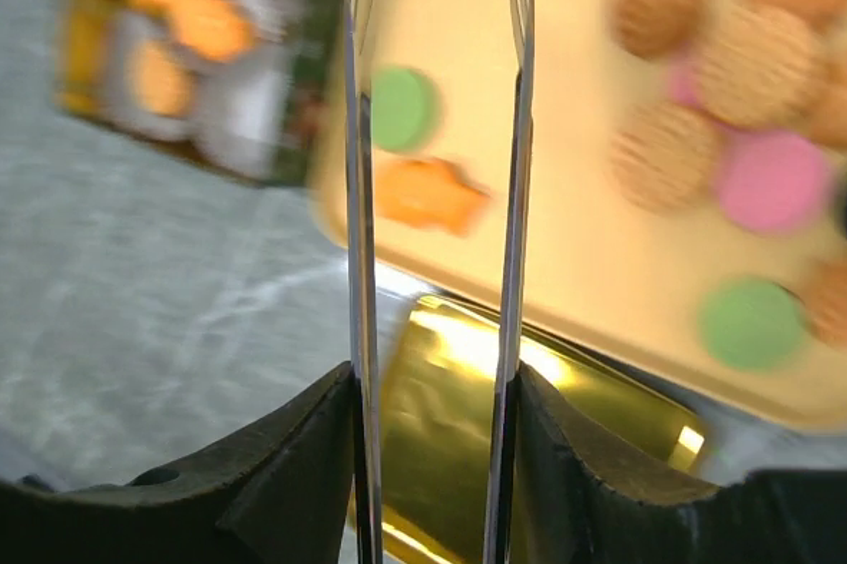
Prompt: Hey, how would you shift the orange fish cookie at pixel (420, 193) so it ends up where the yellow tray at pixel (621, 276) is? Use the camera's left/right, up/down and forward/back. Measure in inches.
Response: 4.0 right, 1.8 down, 0.7 back

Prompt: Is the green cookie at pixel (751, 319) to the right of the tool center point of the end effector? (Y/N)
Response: Y

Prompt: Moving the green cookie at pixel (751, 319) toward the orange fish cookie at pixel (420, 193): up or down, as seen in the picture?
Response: up

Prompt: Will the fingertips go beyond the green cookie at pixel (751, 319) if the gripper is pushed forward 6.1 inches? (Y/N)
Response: Y

